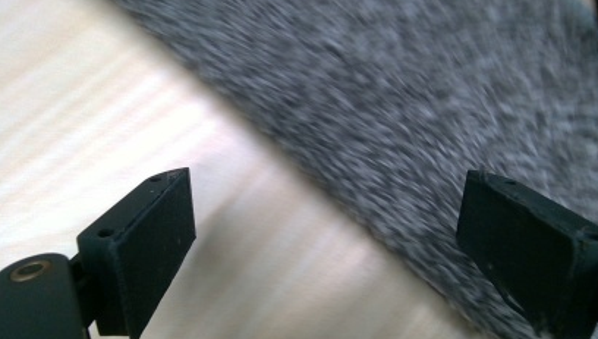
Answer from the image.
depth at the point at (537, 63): 12.4 cm.
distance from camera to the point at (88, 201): 11.0 cm.
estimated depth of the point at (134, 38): 13.2 cm.
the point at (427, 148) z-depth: 10.5 cm.
